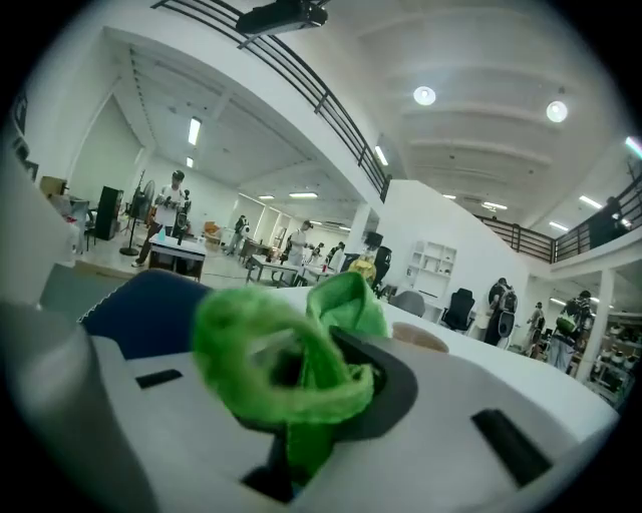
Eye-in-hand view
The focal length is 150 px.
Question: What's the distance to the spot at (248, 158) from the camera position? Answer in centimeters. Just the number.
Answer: 326.0

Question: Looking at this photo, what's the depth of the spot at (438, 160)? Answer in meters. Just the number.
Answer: 4.349

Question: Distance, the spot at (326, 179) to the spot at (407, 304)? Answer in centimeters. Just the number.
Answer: 304.8

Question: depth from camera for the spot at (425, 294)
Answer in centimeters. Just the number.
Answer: 277.1

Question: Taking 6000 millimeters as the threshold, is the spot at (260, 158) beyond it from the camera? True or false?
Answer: false

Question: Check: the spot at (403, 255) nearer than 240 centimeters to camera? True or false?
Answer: false

